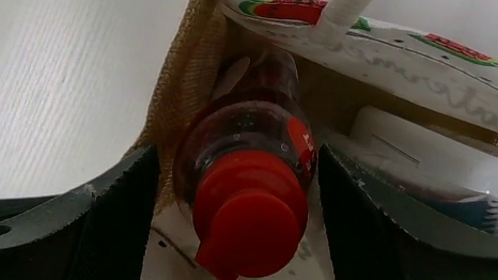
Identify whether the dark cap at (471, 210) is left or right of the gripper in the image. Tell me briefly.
That's right.
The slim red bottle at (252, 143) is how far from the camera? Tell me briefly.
Close to 12.3 centimeters.
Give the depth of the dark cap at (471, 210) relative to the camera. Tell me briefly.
The depth is 13.3 centimeters.
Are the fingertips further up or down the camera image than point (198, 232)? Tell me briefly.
In the camera image, the fingertips appear further up.
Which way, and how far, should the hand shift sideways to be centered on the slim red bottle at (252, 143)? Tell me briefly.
Maybe 0.5 centimeters right.
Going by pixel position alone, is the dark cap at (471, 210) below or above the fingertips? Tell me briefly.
The dark cap at (471, 210) appears below the fingertips in the photo.
